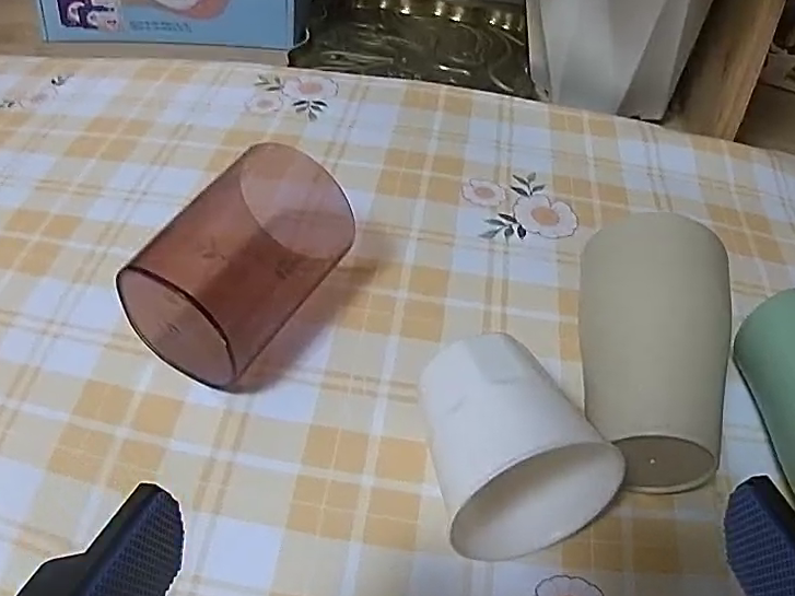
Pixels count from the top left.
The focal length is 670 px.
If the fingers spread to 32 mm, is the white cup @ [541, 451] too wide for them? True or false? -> True.
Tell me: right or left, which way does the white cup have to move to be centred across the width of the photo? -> left
